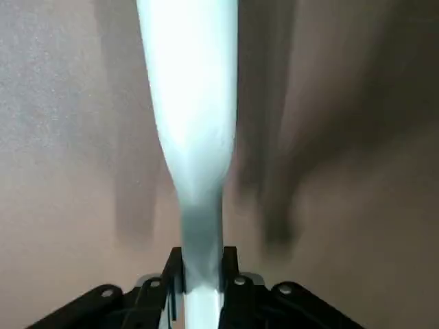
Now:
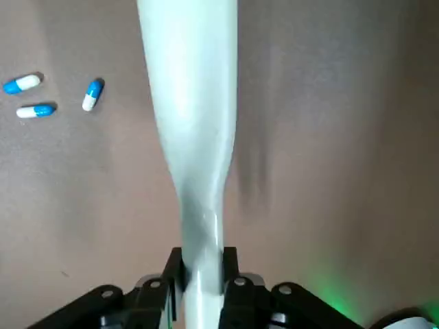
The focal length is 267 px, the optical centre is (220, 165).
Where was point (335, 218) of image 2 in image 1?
[237, 224]
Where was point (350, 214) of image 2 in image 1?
[260, 225]
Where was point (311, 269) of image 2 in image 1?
hidden
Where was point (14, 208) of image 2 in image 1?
out of view
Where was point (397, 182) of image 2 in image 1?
[333, 197]
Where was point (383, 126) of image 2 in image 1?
[314, 99]
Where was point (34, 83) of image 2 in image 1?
out of view
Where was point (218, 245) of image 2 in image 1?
moved
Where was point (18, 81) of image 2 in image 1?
out of view
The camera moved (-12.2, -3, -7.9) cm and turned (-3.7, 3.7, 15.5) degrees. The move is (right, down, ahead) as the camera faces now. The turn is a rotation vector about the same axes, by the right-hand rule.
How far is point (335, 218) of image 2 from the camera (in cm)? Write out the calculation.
In image 1: (237, 224)
Lens distortion: small
Without the rotation = (237, 224) rotated by (3.7, -3.7, -15.5) degrees = (232, 202)
Disparity in x = 232 - 335 = -103 px
Pixels from centre = 232 - 220 = 12 px
Depth = (focal length * move right - pixels from centre * move ahead) / disparity = (267 * (-12.2) - 12 * (-7.9)) / (-103) = (-3257.4 - (-94.8)) / (-103) = -3162.6 / (-103) = 30.7 cm
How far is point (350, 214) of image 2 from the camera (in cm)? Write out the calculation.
In image 1: (260, 225)
Lens distortion: small
Without the rotation = (260, 225) rotated by (3.7, -3.7, -15.5) degrees = (254, 197)
Disparity in x = 254 - 350 = -96 px
Pixels from centre = 254 - 220 = 34 px
Depth = (focal length * move right - pixels from centre * move ahead) / disparity = (267 * (-12.2) - 34 * (-7.9)) / (-96) = (-3257.4 - (-268.6)) / (-96) = -2988.8 / (-96) = 31.1 cm
